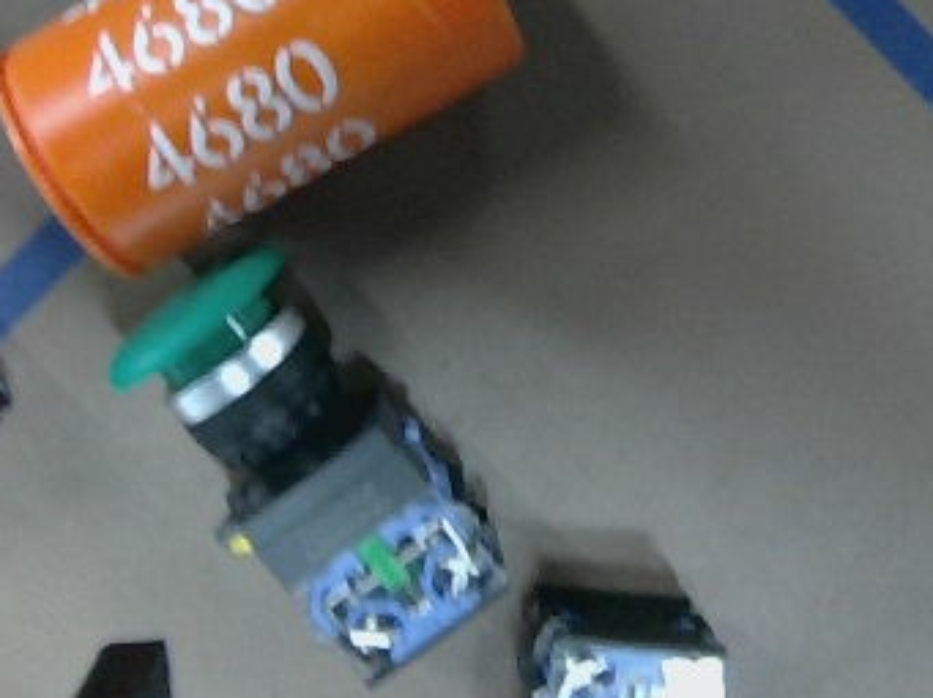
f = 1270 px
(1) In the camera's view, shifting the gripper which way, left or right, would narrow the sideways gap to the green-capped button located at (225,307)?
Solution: left
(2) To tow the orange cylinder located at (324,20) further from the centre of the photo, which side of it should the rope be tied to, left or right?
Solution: left
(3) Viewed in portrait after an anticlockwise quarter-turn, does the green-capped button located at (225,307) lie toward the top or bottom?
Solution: bottom
